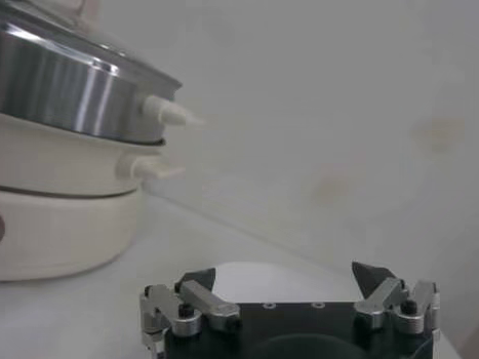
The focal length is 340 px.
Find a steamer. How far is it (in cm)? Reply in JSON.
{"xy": [32, 87], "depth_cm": 24.5}
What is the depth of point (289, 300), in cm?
46.0
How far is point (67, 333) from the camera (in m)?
0.274
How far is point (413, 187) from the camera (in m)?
0.643
